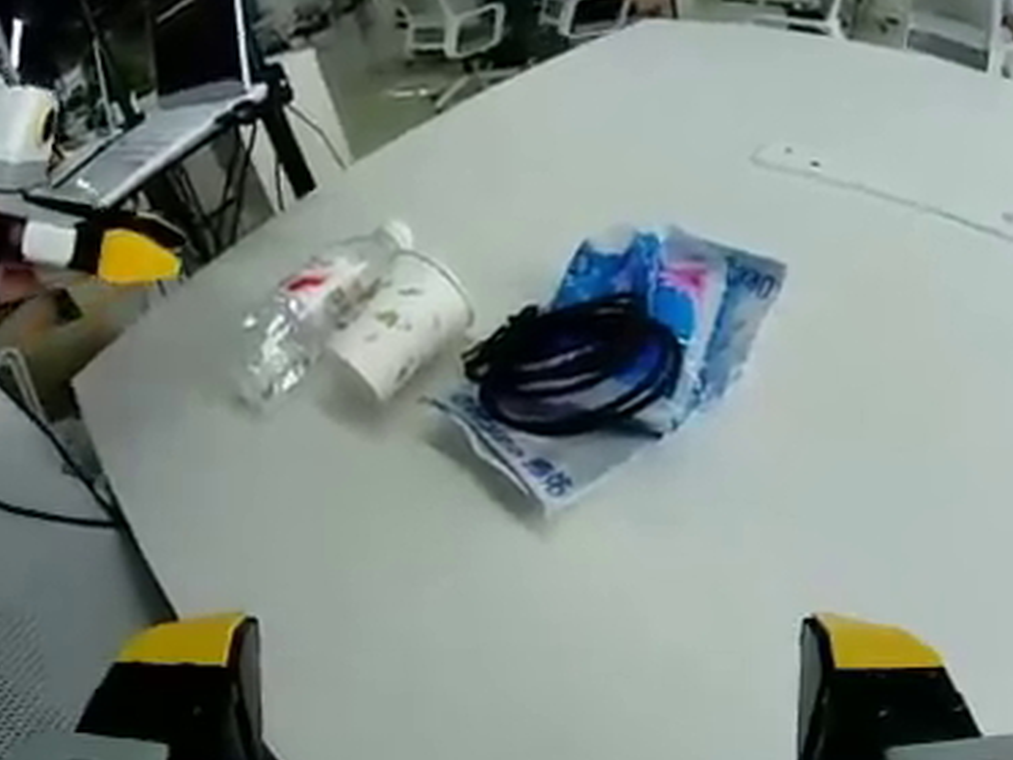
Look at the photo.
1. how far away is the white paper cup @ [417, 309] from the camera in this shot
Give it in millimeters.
332 mm
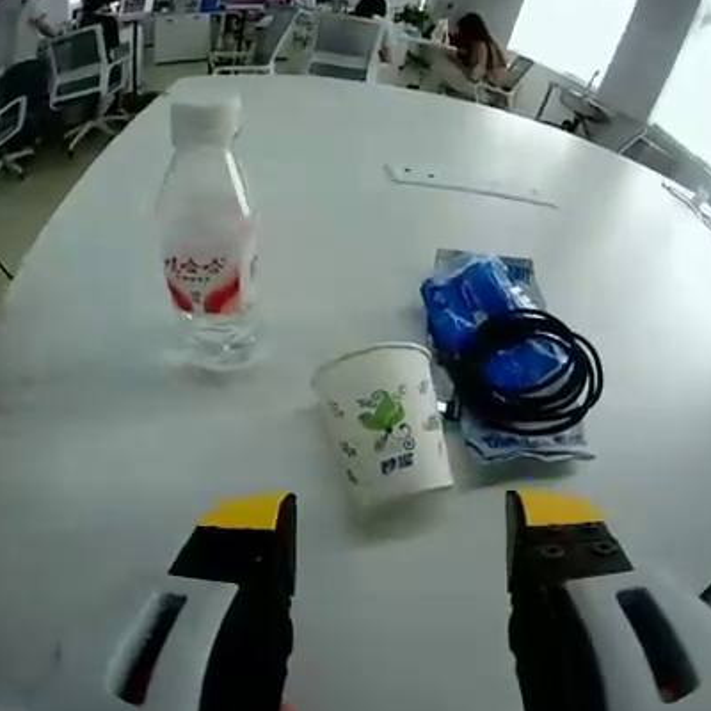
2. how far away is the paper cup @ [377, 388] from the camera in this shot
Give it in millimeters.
191 mm
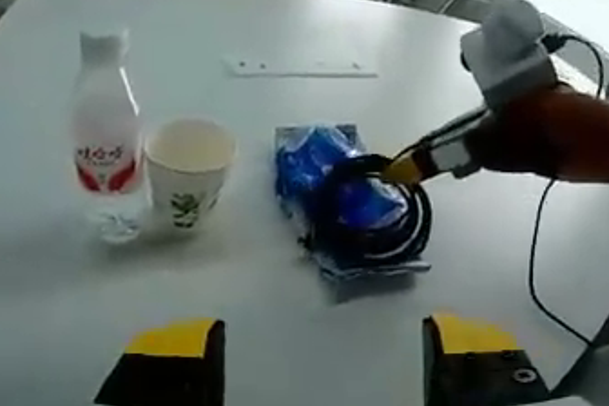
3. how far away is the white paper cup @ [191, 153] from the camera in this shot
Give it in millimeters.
310 mm
